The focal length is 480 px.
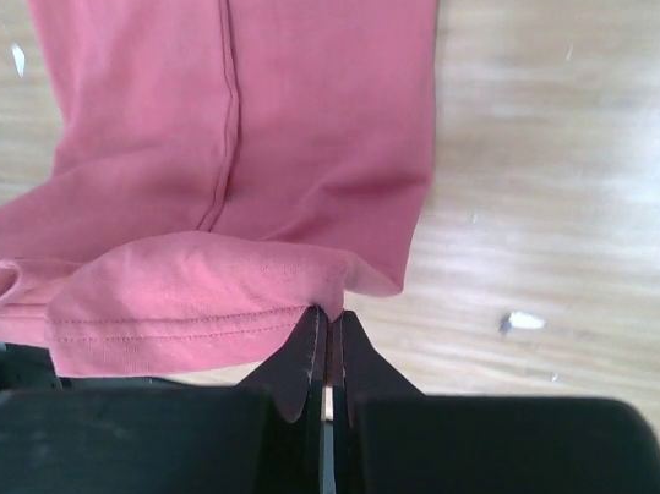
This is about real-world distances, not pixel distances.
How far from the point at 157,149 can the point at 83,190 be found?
0.052m

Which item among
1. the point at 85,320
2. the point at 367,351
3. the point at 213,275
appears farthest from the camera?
the point at 85,320

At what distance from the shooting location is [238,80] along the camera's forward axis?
0.257 metres

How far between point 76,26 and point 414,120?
0.683ft

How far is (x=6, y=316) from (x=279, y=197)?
0.452 feet

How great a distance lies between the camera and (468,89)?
22.3 centimetres

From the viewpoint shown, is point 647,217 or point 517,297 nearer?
point 647,217

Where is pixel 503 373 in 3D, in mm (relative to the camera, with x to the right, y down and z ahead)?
(97, 71, 262)

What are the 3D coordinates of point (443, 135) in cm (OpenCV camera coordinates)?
(5.5, -5.4, 23.3)

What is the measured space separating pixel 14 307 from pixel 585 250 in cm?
26.2

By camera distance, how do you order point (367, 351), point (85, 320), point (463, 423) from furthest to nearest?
point (85, 320) → point (367, 351) → point (463, 423)

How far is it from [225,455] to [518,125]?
22.2 centimetres

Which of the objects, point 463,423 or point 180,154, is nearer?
point 463,423

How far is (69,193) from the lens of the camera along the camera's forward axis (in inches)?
11.25

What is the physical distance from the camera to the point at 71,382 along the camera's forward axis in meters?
0.393

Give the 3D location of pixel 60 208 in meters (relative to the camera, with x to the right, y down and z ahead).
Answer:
(-0.157, -0.022, 0.282)

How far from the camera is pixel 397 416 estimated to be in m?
0.033

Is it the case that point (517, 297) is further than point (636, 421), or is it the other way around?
point (517, 297)

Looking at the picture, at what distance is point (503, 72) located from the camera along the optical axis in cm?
21.5

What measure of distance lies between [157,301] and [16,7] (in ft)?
0.794

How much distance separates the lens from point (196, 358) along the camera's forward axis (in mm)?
179

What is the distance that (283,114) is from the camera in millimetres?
254

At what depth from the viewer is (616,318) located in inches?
9.13
